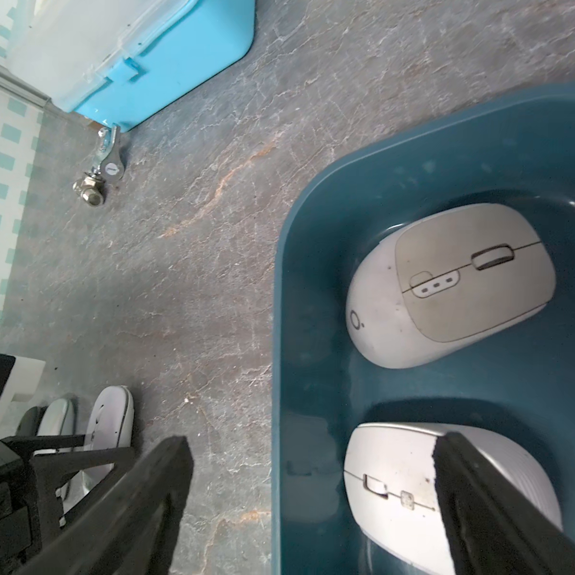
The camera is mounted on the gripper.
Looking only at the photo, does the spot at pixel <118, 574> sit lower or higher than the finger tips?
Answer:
lower
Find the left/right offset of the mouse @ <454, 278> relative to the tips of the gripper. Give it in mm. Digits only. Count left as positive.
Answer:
-65
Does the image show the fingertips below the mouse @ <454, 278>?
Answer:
yes
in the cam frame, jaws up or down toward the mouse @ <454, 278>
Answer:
up
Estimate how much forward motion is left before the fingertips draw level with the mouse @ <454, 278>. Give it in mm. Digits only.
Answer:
71
